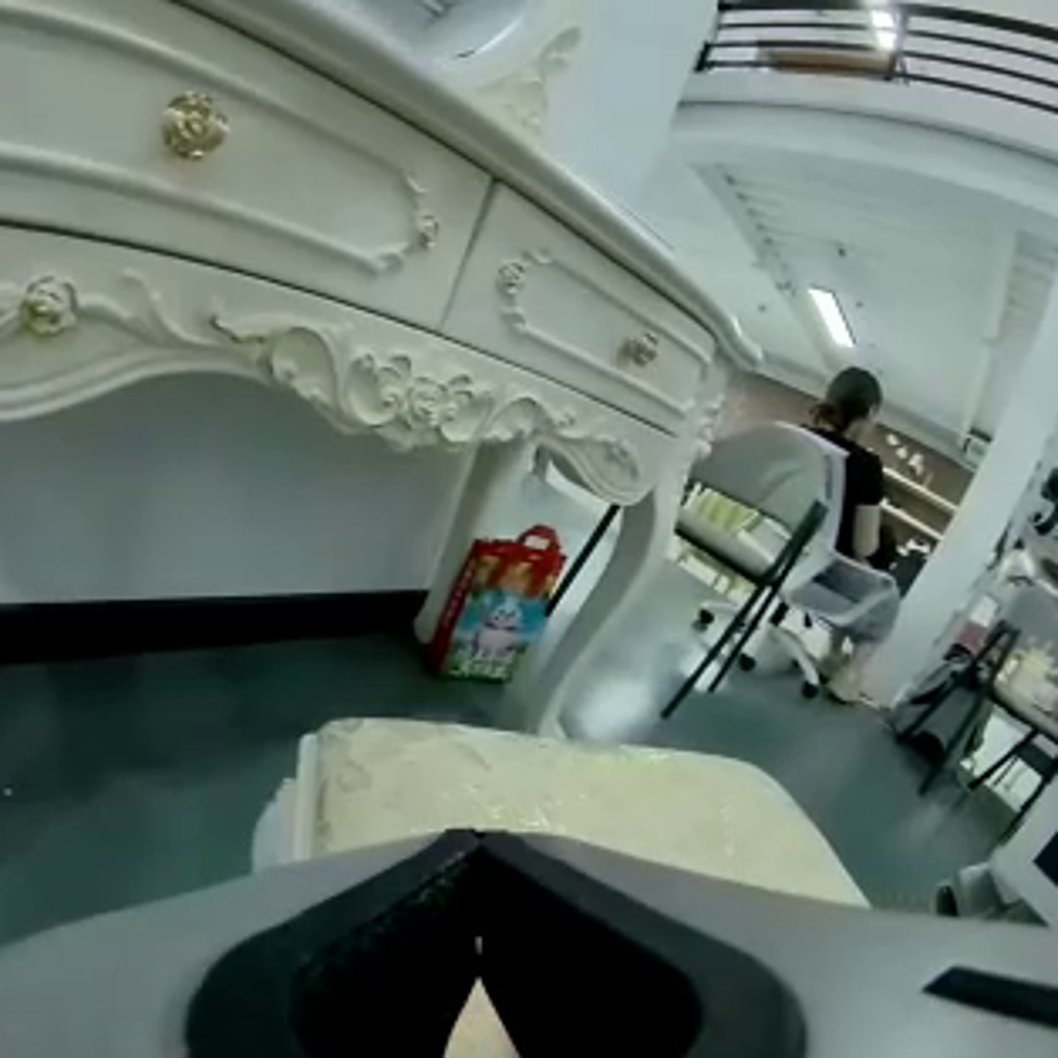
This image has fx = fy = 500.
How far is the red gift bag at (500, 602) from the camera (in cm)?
102.0
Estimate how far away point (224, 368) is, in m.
0.264
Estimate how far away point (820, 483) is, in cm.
125.6
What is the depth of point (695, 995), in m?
0.051
